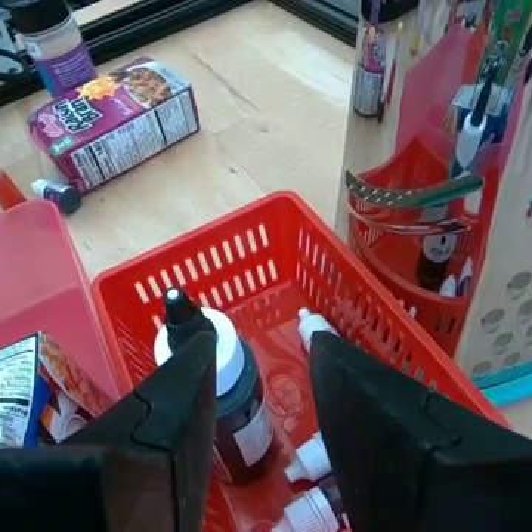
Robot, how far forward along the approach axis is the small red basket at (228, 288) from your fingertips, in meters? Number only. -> 0.151
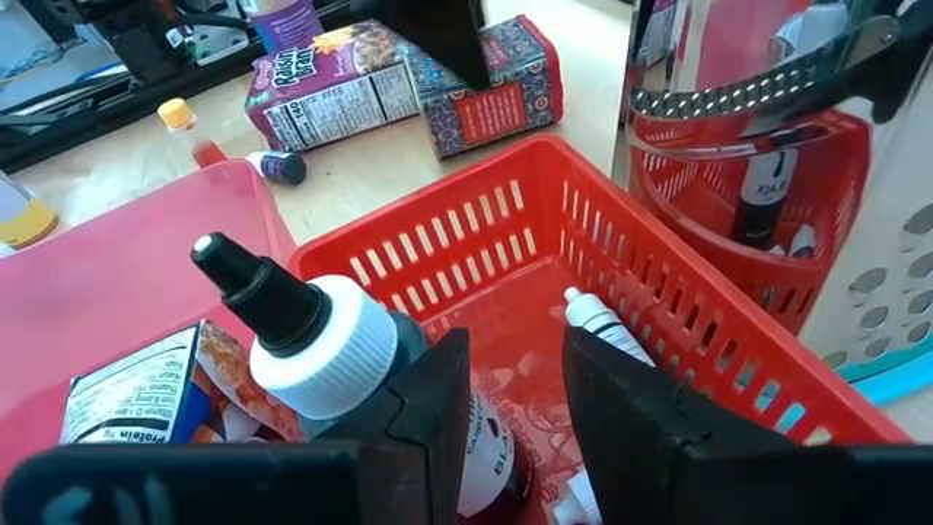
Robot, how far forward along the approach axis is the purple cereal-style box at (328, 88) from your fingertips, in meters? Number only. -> 0.211
